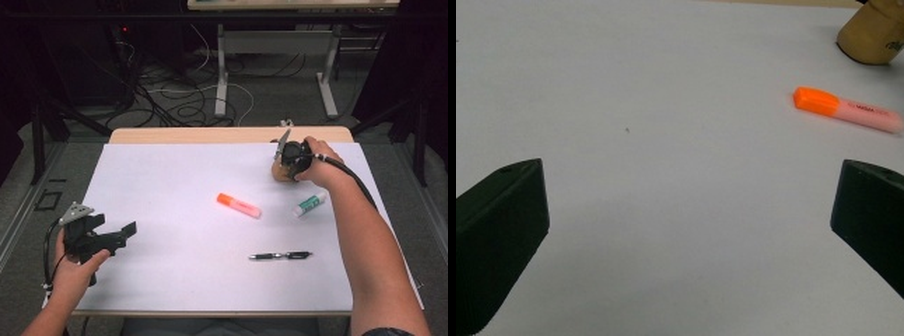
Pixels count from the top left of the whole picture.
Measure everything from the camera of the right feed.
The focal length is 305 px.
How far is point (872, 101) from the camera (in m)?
0.355
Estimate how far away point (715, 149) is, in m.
0.248
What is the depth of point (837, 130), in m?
0.302
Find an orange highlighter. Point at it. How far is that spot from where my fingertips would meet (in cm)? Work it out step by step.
Where the fingertips would meet: pixel (697, 173), depth ≈ 11.2 cm
Orange highlighter: pixel (847, 111), depth ≈ 30.8 cm
Forward = object depth − fingertip depth = 30.8 − 11.2 = 19.6 cm
Right of the fingertips ≈ 17.0 cm
Down from the fingertips ≈ -6.0 cm
Total distance = √(forward² + right² + down²) = √(19.6² + 17.0² + (-6.0)²) = 26.6 cm
